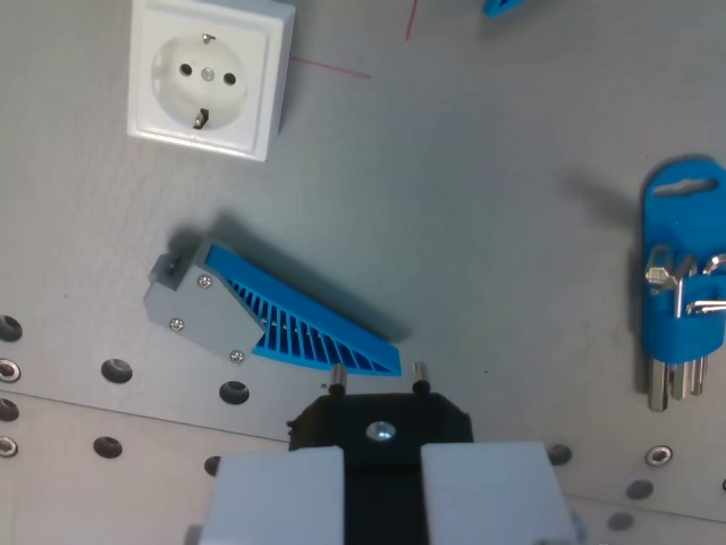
Depth of point <390, 325> from the viewer? Answer: 401 millimetres
From the camera's point of view, is point <35, 295> or point <488, 28> farther away? Answer: point <35, 295>
If I'm looking through this camera, how far away is point <582, 345>? Answer: 410 millimetres
Could you figure out which of point <304, 170> and point <75, 399> is farther away? Answer: point <75, 399>
what is distance of point <587, 216> to the camera Answer: 372 millimetres
Quick check: how far is point <582, 345> from point <304, 170>? Answer: 195 millimetres
